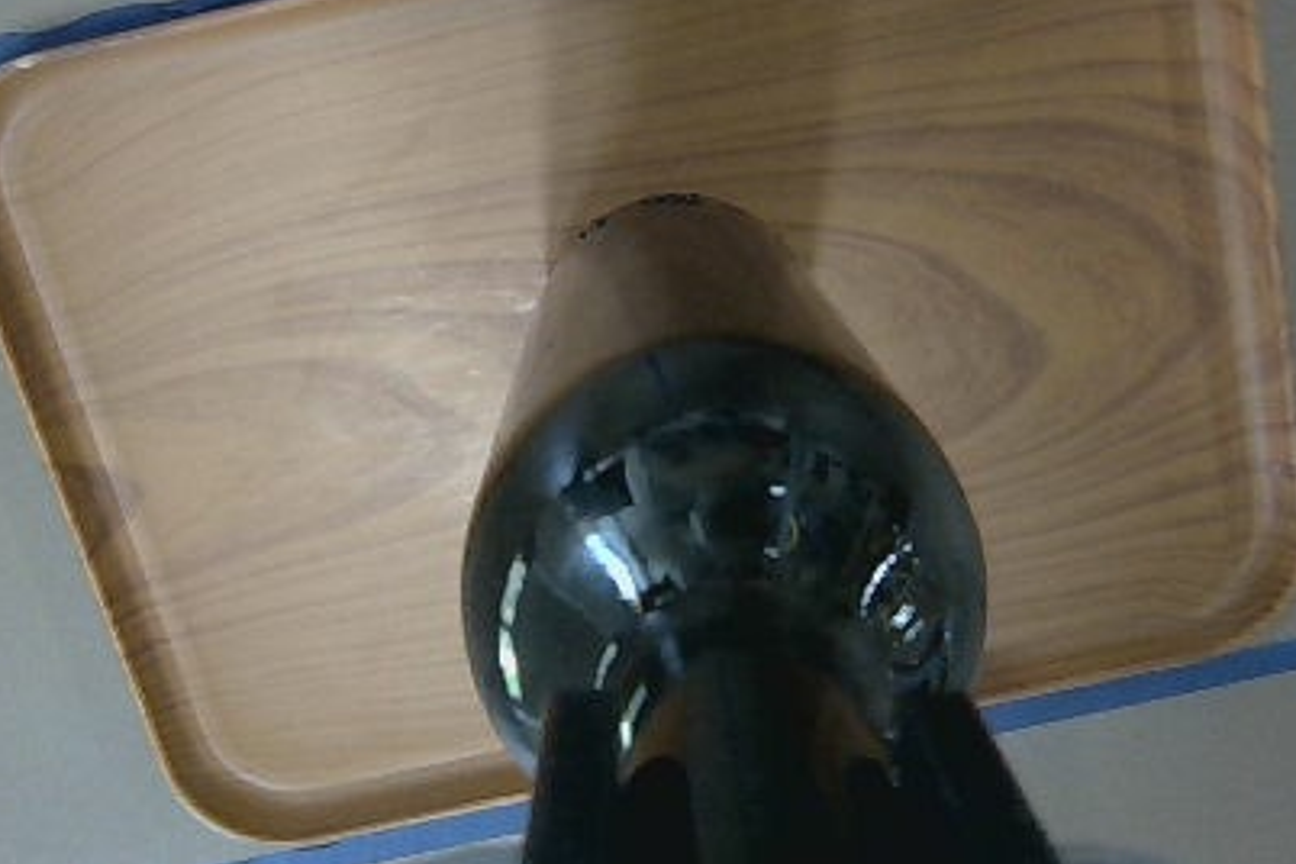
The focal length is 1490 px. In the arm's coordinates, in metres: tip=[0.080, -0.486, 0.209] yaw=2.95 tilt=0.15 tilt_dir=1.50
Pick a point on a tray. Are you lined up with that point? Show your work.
Tray: at (259, 230)
Spot straight below the gripper: (680, 252)
Gap right in the image ~ -0.104 m
Gap up in the image ~ 0.009 m
Image right, in the arm's axes = (cos(yaw), sin(yaw)) = (cos(2.95), sin(2.95)) = (-0.982, 0.190)
Image up, in the arm's axes = (-sin(yaw), cos(yaw)) = (-0.190, -0.982)
Move = gap right * image right + gap up * image up = -0.104 * (-0.982, 0.190) + 0.009 * (-0.190, -0.982) = (0.100, -0.029) m
Target = tip + move = (0.080, -0.486) + (0.100, -0.029) = (0.180, -0.515) m
Distance to move = sqrt(0.100**2 + (-0.029)**2) = 0.104 m
Lined up (within 0.02 m)? 0.104 >= 0.02, so no
